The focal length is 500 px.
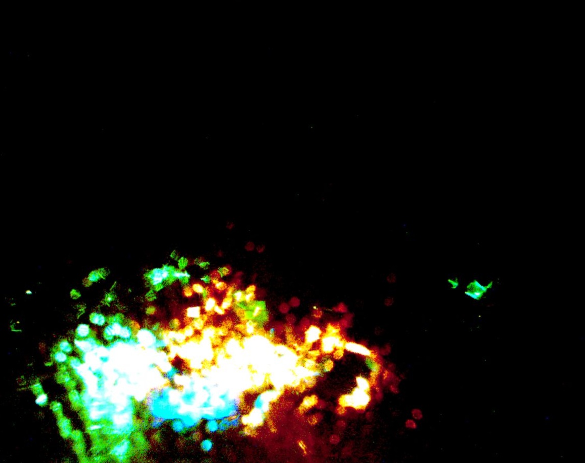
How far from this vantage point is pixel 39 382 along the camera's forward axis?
778 inches

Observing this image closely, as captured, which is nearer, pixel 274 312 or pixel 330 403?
pixel 330 403

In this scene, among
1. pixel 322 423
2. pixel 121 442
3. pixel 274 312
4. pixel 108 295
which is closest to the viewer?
pixel 121 442

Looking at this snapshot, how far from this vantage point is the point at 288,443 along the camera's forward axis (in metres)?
7.30

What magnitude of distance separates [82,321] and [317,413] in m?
47.0

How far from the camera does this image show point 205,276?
5165 cm

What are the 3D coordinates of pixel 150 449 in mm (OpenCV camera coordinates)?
(-2129, 3225, 6933)

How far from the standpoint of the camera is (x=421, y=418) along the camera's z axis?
10.1m

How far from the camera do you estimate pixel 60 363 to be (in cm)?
2912

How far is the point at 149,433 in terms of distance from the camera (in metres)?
7.03

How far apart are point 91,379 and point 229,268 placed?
88.3 feet

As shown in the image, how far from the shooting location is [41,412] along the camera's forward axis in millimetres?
10508

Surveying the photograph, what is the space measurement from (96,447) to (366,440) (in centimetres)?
426

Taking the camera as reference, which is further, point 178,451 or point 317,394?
point 317,394

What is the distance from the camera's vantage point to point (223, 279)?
5202 centimetres

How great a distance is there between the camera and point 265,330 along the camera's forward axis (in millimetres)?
51743

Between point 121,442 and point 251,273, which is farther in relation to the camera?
point 251,273

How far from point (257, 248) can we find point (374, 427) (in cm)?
4407

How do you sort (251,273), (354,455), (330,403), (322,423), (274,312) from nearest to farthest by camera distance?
(354,455)
(322,423)
(330,403)
(274,312)
(251,273)

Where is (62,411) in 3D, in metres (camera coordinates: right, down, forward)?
(-5.42, 4.08, 10.64)

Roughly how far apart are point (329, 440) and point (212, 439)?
1869 millimetres

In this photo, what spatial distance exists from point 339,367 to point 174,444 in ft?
18.4

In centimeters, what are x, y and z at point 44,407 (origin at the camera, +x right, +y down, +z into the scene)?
(-642, 438, 1162)
